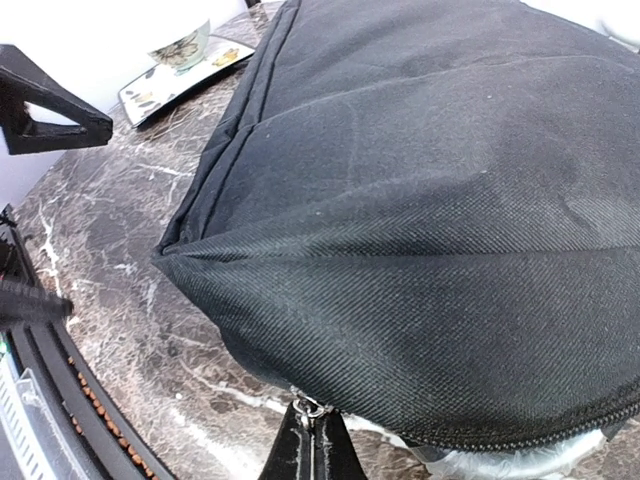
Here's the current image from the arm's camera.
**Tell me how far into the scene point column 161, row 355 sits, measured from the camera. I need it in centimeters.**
It's about 21.4 cm away.

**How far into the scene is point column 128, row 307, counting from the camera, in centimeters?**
Estimated at 24.6 cm.

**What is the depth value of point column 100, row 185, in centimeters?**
36.9 cm.

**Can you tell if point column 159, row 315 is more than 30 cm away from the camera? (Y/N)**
N

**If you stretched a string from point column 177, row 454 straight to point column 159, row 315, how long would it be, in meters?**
0.103 m

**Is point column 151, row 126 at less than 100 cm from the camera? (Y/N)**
Y

